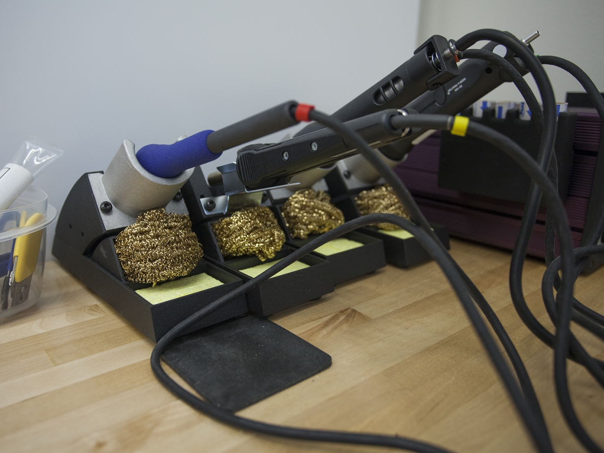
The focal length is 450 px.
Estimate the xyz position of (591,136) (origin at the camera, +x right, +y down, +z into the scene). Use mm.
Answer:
(364, -114, 557)

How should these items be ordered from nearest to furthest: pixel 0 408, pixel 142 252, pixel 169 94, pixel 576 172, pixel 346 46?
pixel 0 408 < pixel 142 252 < pixel 576 172 < pixel 169 94 < pixel 346 46

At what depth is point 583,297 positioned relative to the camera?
20.5 inches

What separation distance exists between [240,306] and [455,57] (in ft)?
1.11

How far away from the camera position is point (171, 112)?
0.71 m

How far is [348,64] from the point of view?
880 millimetres

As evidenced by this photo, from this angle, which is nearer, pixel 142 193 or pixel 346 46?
pixel 142 193

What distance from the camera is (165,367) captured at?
40cm

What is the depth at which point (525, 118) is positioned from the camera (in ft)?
1.96

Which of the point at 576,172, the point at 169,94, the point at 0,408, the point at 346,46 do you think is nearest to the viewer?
the point at 0,408

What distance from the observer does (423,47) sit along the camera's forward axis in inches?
17.4

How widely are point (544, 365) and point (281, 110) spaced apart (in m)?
0.31

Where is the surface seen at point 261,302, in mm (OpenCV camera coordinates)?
(-42, 80, 465)

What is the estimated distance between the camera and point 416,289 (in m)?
0.56

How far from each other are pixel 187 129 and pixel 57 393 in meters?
0.47

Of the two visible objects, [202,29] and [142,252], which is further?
[202,29]

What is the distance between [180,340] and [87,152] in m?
0.36

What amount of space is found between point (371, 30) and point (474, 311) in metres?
0.76

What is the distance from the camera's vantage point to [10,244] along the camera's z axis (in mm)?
463

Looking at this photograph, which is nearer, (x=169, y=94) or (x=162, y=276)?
(x=162, y=276)

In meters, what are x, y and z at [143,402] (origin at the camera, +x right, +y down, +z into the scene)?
(-0.12, 0.14, 0.35)

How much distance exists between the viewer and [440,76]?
45 centimetres

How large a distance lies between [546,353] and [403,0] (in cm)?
77
